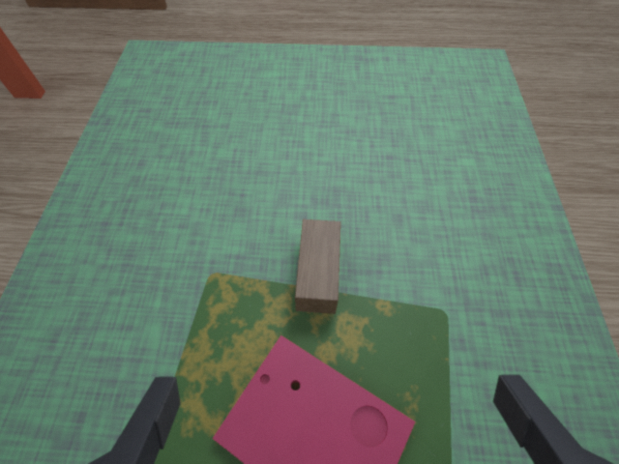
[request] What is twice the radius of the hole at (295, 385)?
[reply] 1.1 cm
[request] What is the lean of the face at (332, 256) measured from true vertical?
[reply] 90°
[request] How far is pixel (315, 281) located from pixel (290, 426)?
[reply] 15.3 cm
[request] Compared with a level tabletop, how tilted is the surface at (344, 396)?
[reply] 0°
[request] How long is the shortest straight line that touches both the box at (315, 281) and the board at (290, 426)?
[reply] 3.7 cm
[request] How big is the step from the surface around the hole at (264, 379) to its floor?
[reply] 0.6 cm
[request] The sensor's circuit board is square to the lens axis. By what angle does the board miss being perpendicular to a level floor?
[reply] 59°
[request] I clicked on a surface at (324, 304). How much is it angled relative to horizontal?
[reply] 90°
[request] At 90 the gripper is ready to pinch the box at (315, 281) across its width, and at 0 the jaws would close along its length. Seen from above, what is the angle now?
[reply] 85°
